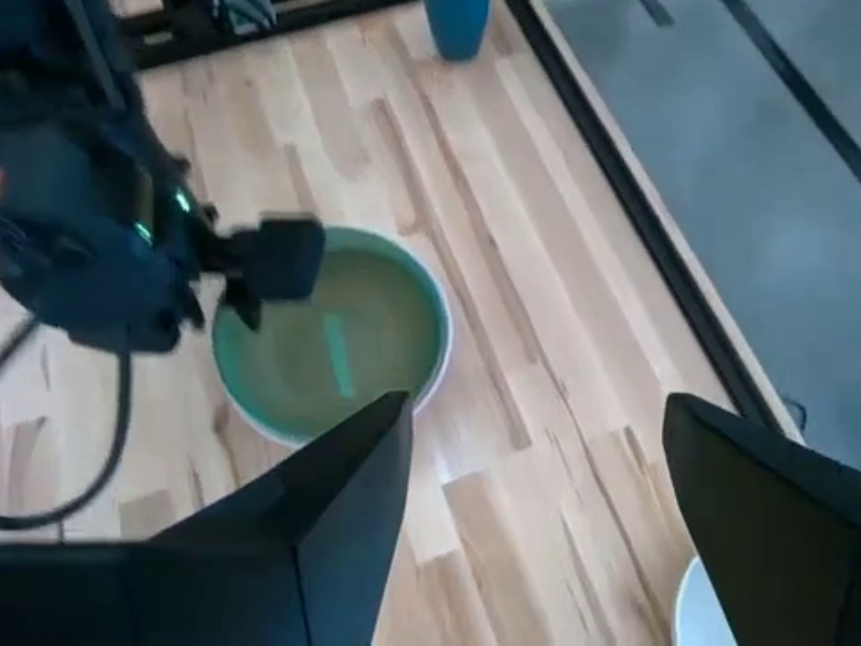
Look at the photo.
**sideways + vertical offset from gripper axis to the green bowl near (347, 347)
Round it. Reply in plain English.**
The sideways and vertical offset from the gripper's axis to the green bowl near (347, 347) is 13 cm left and 13 cm down.

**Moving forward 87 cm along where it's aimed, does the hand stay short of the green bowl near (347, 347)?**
no

